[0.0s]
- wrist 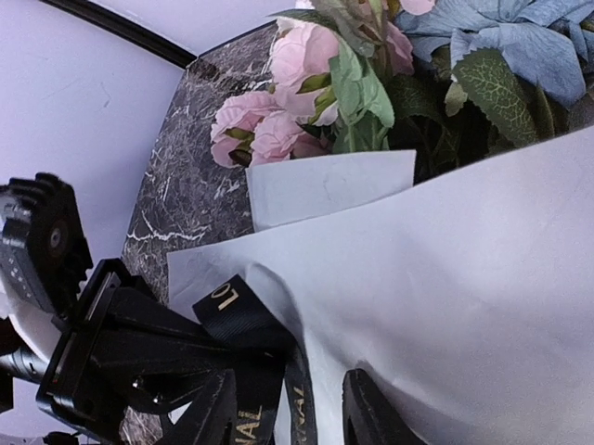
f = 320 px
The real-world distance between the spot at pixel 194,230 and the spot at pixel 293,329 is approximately 25.9 cm.
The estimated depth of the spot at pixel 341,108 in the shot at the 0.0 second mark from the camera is 15.4 cm.
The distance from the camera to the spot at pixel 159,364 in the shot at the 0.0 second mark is 12.5 cm.
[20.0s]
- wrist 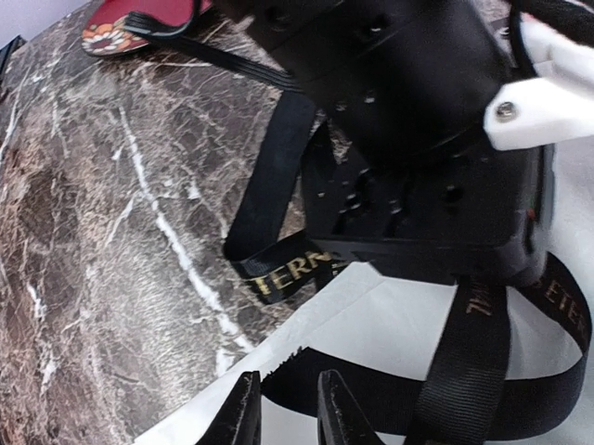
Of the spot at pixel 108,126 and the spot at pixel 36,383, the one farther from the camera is the spot at pixel 108,126.
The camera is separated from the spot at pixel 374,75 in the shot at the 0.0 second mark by 10.9 cm.
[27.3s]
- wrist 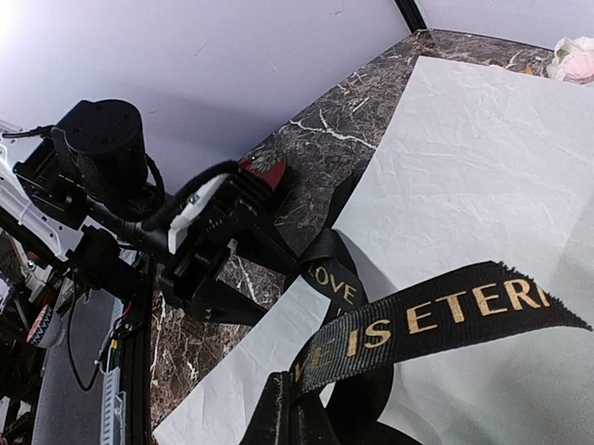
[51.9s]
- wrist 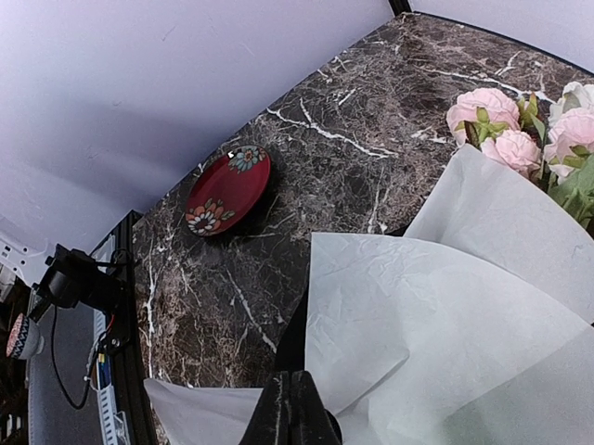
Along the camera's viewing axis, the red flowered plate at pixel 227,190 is 46.1 cm out.
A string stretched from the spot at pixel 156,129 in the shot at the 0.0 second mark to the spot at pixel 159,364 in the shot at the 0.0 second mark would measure 56.6 cm.
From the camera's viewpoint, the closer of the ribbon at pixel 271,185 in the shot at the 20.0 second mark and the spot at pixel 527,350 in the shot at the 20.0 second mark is the spot at pixel 527,350 in the shot at the 20.0 second mark.
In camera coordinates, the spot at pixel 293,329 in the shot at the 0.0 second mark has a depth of 13.1 cm.
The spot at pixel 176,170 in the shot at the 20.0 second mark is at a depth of 18.3 cm.
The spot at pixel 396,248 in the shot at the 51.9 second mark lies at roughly 18.8 cm from the camera.
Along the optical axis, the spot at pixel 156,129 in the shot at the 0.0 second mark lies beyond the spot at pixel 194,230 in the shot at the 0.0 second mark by 22.7 cm.
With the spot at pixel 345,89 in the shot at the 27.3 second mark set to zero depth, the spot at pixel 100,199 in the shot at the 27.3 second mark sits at -32.8 cm.
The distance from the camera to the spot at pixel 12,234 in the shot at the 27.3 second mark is 53.5 cm.
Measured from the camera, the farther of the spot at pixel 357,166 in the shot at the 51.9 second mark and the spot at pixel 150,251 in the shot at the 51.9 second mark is the spot at pixel 150,251 in the shot at the 51.9 second mark.
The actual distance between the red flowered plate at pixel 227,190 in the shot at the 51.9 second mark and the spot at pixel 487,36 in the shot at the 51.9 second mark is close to 47.1 cm.
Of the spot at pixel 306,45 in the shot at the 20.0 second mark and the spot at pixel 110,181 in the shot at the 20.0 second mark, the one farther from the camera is the spot at pixel 110,181 in the shot at the 20.0 second mark.
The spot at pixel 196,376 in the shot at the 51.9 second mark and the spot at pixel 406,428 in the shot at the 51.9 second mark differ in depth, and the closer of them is the spot at pixel 406,428 in the shot at the 51.9 second mark.
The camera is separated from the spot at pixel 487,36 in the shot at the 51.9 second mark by 36.2 cm.
